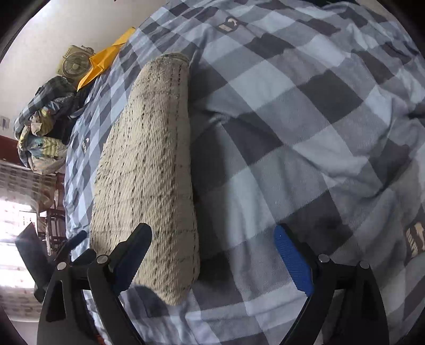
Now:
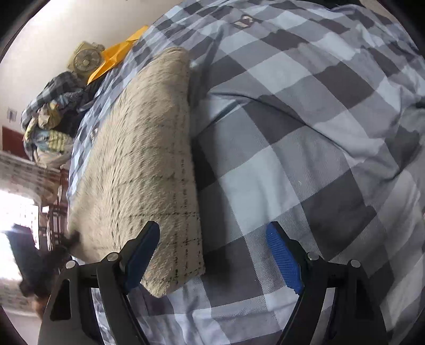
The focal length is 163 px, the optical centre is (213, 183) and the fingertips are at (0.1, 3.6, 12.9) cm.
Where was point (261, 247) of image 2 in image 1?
[241, 260]
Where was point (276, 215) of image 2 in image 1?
[253, 234]
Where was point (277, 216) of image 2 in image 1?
[253, 235]
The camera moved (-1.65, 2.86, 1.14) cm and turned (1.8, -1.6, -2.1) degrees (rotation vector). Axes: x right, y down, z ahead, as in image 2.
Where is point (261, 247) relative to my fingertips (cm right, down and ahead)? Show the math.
In image 1: (241, 260)
Lens distortion: too large to triangulate
Estimated depth ≈ 14.8 cm
Right of the camera ≈ 4.7 cm
Down from the camera ≈ 6.4 cm
Offset = (right, down, depth) - fingertips = (4.7, 6.4, 14.8) - (0.1, 3.6, 12.9) = (4.6, 2.8, 1.9) cm
Between the fingers? no
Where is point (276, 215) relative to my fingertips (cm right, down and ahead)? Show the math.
In image 1: (253, 234)
Lens distortion: small
With the camera's turn undone = (253, 234) rotated by (-1.8, 1.6, 2.1) degrees = (256, 242)
Disparity in y = 242 - 215 = 27 px
Pixels from centre = 242 - 183 = 59 px
Depth = (focal length × move down - pixels from centre × move ahead) / disparity = (163 × 2.86 - 59 × 1.14) / 27 = (466.18 - 67.26) / 27 = 398.92 / 27 = 14.8 cm
Right of the camera ≈ 6.1 cm
Down from the camera ≈ 3.2 cm
Offset = (right, down, depth) - fingertips = (6.1, 3.2, 14.8) - (0.1, 3.6, 12.9) = (6.0, -0.4, 1.9) cm
Between the fingers? no
